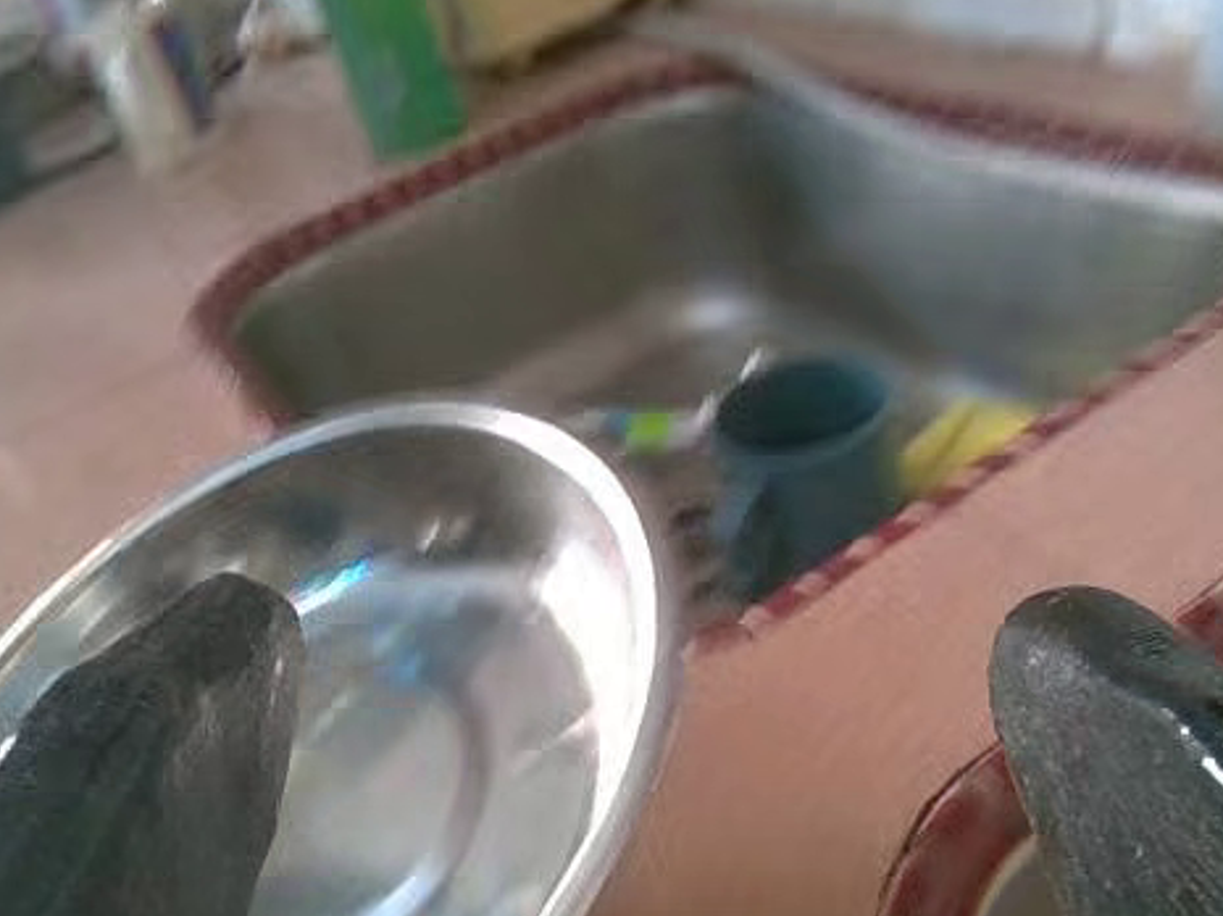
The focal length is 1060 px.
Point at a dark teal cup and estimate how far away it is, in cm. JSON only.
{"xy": [827, 451], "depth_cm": 42.6}
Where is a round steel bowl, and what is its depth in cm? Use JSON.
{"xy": [469, 567], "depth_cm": 19.1}
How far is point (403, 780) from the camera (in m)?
0.180
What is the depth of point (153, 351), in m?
0.497
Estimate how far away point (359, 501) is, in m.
0.203
